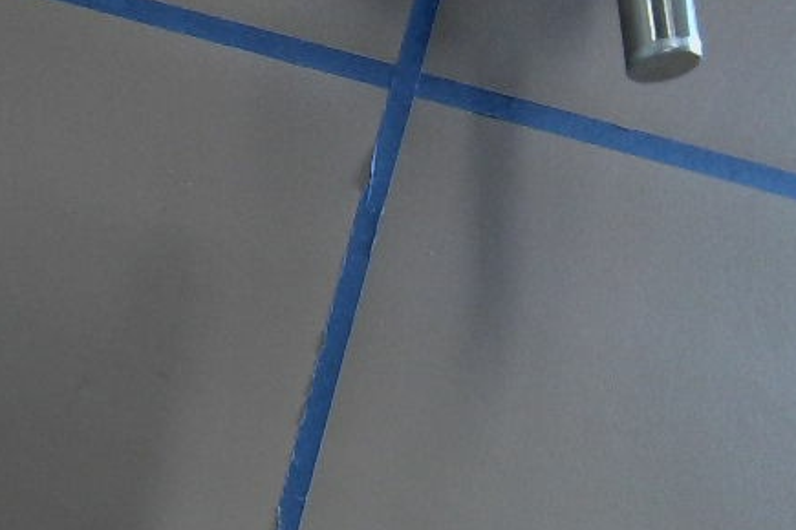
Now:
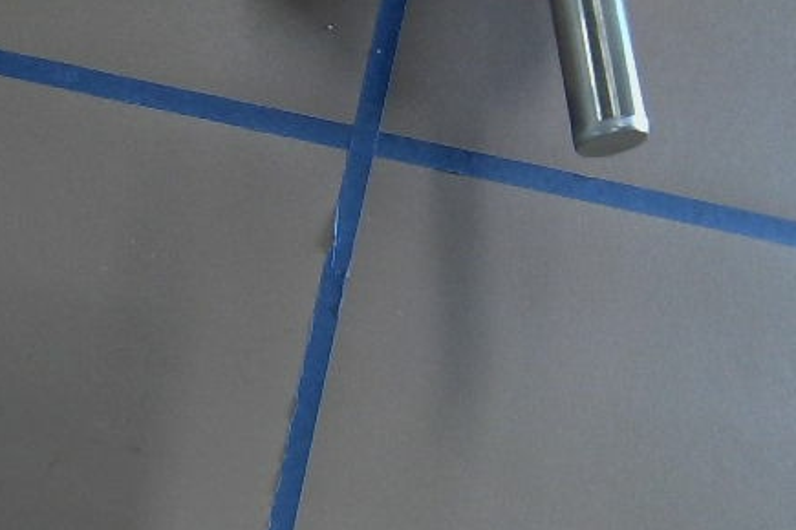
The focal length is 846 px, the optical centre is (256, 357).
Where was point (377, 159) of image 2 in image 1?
[418, 100]
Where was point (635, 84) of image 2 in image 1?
[691, 8]
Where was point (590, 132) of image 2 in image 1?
[643, 52]
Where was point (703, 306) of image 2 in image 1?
[734, 262]
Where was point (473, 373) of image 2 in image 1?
[501, 317]
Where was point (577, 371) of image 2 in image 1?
[605, 321]
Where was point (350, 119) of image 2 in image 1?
[393, 59]
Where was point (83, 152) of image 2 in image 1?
[125, 78]
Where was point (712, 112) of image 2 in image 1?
[753, 70]
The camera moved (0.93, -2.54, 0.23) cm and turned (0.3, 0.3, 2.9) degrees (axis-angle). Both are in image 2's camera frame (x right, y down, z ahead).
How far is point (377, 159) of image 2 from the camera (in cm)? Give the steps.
Same point in image 1: (418, 100)
Lens distortion: small
Without the rotation = (418, 100) rotated by (-0.3, -0.3, -2.9) degrees = (400, 97)
Disparity in y = 97 - 159 = -62 px
Pixels from centre = 97 - 357 = -260 px
Depth = (focal length × move down - pixels from centre × move ahead) / disparity = (846 × (-2.54) - (-260) × 0.23) / (-62) = (-2148.84 - (-59.8)) / (-62) = -2089.04 / (-62) = 33.7 cm
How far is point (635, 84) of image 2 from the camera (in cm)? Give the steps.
Same point in image 1: (691, 8)
Lens distortion: small
Without the rotation = (691, 8) rotated by (-0.3, -0.3, -2.9) degrees = (666, -7)
Disparity in y = -7 - 84 = -91 px
Pixels from centre = -7 - 357 = -364 px
Depth = (focal length × move down - pixels from centre × move ahead) / disparity = (846 × (-2.54) - (-364) × 0.23) / (-91) = (-2148.84 - (-83.72)) / (-91) = -2065.12 / (-91) = 22.7 cm
